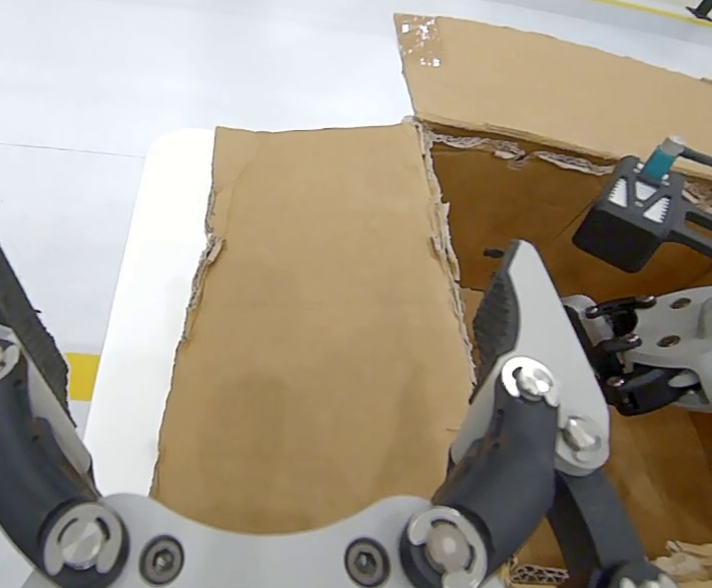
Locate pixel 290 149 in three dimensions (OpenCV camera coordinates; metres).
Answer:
(-0.029, -0.067, 0.220)

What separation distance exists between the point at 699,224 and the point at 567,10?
9.972 feet

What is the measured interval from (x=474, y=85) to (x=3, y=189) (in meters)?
1.175

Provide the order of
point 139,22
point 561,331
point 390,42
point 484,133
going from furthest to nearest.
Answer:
point 390,42 → point 139,22 → point 484,133 → point 561,331

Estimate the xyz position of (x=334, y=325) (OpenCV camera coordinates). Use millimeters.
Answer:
(-8, 11, 180)

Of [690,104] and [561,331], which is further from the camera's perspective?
[690,104]

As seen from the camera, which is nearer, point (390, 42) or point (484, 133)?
point (484, 133)

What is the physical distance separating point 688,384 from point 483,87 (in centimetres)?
20.6

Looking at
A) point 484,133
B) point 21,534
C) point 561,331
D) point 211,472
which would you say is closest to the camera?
point 21,534

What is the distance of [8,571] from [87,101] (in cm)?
117.0

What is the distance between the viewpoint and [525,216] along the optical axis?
37.7 centimetres

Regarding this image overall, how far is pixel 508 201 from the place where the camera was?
36.3 centimetres

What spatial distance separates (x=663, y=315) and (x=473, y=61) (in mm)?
198

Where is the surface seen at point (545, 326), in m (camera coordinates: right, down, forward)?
(0.037, 0.006, 0.104)

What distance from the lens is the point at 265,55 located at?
5.415 feet

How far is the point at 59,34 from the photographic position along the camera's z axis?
4.473ft

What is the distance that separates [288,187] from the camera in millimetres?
207

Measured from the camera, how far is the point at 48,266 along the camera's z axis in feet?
3.225

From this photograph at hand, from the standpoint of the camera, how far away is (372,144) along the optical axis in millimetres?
244

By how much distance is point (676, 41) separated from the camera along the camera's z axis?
2.928 meters

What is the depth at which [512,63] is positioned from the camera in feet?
1.155

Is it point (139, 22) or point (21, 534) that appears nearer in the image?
point (21, 534)

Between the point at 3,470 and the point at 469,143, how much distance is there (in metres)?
0.304
